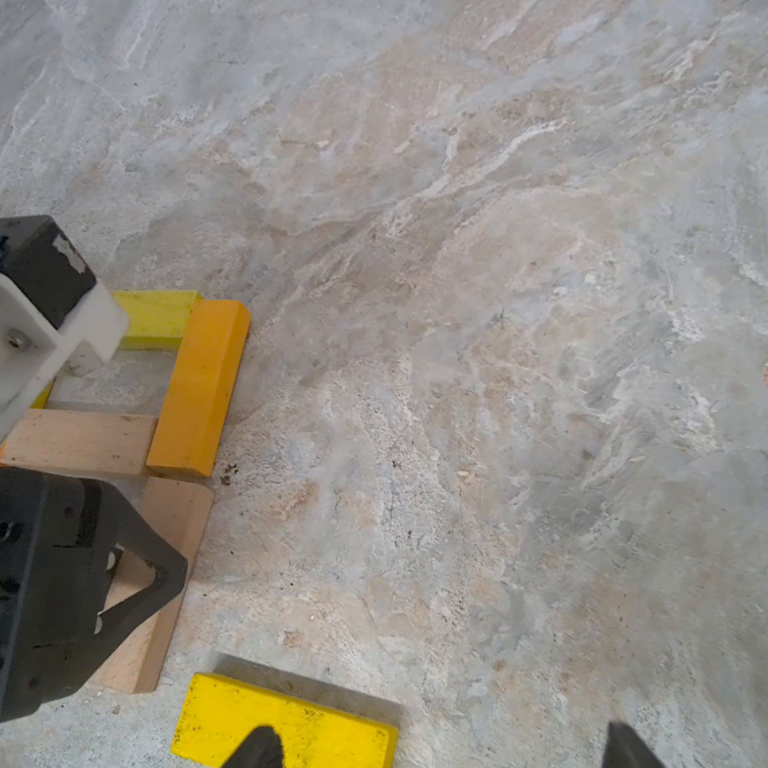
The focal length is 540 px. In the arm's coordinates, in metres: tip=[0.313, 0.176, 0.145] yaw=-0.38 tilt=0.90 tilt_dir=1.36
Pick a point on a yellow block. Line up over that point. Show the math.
Yellow block: at (337, 746)
Where the gripper would land: (503, 721)
Gap right in the picture ≈ -0.065 m
Gap up in the picture ≈ -0.009 m
Picture right, in the arm's axes = (cos(yaw), sin(yaw)) = (cos(-0.38), sin(-0.38)) = (0.929, -0.371)
Picture up, in the arm's axes = (-sin(yaw), cos(yaw)) = (0.371, 0.929)
Move = gap right × picture right + gap up × picture up = -0.065 × (0.929, -0.371) + (-0.009) × (0.371, 0.929) = (-0.064, 0.016) m
Goal = tip + move = (0.313, 0.176) + (-0.064, 0.016) = (0.249, 0.192) m
Distance to move = √((-0.064)² + 0.016²) = 0.066 m
Lined up before the move (within 0.02 m)? 0.066 ≥ 0.02, so no
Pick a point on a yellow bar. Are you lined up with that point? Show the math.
Yellow bar: at (156, 308)
Where the gripper would land: (503, 721)
Gap right in the picture ≈ -0.189 m
Gap up in the picture ≈ 0.199 m
Picture right, in the arm's axes = (cos(yaw), sin(yaw)) = (cos(-0.38), sin(-0.38)) = (0.929, -0.371)
Picture up, in the arm's axes = (-sin(yaw), cos(yaw)) = (0.371, 0.929)
Move = gap right × picture right + gap up × picture up = -0.189 × (0.929, -0.371) + 0.199 × (0.371, 0.929) = (-0.102, 0.255) m
Goal = tip + move = (0.313, 0.176) + (-0.102, 0.255) = (0.211, 0.431) m
Distance to move = √((-0.102)² + 0.255²) = 0.275 m
Lined up (within 0.02 m)? 0.275 ≥ 0.02, so no
